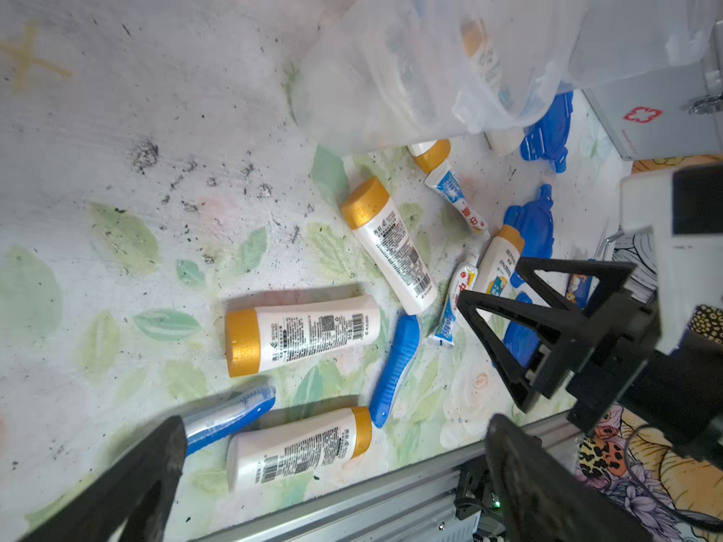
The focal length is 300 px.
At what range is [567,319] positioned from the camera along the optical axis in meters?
0.193

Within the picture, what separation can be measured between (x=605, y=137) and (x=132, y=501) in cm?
65.0

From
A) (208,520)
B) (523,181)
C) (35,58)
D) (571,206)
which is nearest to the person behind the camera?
(35,58)

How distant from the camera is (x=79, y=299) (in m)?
0.151

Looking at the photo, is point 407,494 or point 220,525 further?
point 407,494

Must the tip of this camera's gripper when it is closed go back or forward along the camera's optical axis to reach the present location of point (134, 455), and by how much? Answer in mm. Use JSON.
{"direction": "back", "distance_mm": 23}

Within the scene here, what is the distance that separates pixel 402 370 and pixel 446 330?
0.207 feet

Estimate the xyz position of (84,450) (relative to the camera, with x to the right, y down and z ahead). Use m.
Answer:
(-0.156, 0.095, 0.162)

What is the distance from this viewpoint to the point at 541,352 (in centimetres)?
21.5

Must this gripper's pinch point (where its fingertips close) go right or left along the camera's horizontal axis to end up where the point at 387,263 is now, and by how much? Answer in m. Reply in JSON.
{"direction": "right", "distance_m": 0.028}

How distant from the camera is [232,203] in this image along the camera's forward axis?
0.617 ft

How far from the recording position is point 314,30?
0.661ft

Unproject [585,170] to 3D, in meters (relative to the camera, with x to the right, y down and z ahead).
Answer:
(0.327, -0.139, 0.468)

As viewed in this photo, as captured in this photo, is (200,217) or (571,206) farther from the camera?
(571,206)

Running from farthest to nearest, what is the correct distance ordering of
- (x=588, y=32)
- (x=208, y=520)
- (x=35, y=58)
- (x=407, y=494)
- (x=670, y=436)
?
1. (x=407, y=494)
2. (x=588, y=32)
3. (x=208, y=520)
4. (x=670, y=436)
5. (x=35, y=58)

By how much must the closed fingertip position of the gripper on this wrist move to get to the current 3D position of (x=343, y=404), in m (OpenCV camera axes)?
(-0.010, 0.061, 0.172)

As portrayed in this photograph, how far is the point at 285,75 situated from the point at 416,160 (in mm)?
124

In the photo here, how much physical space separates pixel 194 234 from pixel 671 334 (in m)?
0.263

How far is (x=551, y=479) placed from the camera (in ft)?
0.241

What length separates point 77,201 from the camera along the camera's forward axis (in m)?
0.144

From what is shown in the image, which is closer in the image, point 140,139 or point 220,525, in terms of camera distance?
point 140,139

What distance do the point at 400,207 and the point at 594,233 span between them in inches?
16.67

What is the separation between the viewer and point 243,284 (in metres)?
0.200

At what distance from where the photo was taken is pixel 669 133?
0.452 metres

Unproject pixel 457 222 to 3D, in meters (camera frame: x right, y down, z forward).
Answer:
(0.098, -0.047, 0.320)

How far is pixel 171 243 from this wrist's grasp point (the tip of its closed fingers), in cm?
14.4

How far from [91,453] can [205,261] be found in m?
0.119
